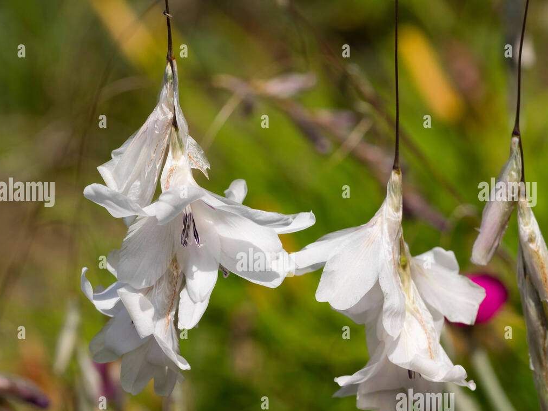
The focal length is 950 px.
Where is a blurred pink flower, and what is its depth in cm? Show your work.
Position in the image: (490, 295)
Opposite edges: (488, 274), (489, 319)
Span in pixels = sqrt((489 - 488)^2 + (319 - 274)^2) = 45 px
Actual span: about 1.2 cm
Distance = focal length * actual span / span in pixels = 950 * 1.2 / 45 = 25.3 cm
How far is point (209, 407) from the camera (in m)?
0.392
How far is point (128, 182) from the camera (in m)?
0.187
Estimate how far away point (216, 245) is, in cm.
19.3
